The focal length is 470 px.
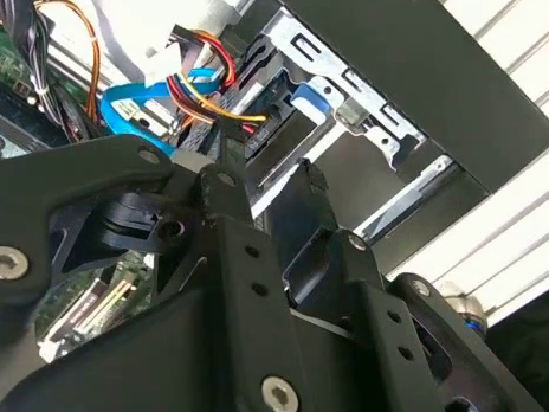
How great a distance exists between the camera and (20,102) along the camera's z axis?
32.4 centimetres

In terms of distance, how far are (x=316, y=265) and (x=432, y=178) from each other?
0.349 feet

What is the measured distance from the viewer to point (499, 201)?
427mm

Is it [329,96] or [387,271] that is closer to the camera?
[329,96]

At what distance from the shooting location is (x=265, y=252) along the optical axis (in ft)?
0.301

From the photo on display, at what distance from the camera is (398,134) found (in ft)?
0.652

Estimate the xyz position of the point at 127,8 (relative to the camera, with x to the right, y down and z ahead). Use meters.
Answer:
(-0.103, -0.139, 0.318)

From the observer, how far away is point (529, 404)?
0.094m

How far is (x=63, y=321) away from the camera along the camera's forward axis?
0.363 m

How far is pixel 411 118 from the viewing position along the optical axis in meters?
0.189

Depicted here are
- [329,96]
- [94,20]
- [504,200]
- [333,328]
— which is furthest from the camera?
[504,200]

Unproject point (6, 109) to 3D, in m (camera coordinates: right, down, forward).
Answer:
(-0.190, -0.068, 0.314)

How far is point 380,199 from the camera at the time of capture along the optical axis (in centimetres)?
22.8

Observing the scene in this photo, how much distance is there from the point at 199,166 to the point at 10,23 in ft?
0.535

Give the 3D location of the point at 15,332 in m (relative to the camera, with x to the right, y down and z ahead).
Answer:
(-0.036, 0.018, 0.063)

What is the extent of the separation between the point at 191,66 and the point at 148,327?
0.161 m

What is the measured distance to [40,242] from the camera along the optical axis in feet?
0.227

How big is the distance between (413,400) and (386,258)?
6.05 inches

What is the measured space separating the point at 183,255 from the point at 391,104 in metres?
0.116

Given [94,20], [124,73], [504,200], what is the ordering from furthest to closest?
[504,200] → [124,73] → [94,20]

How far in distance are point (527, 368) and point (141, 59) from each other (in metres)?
0.758

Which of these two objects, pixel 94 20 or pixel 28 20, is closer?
pixel 28 20

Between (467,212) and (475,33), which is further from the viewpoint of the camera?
(475,33)
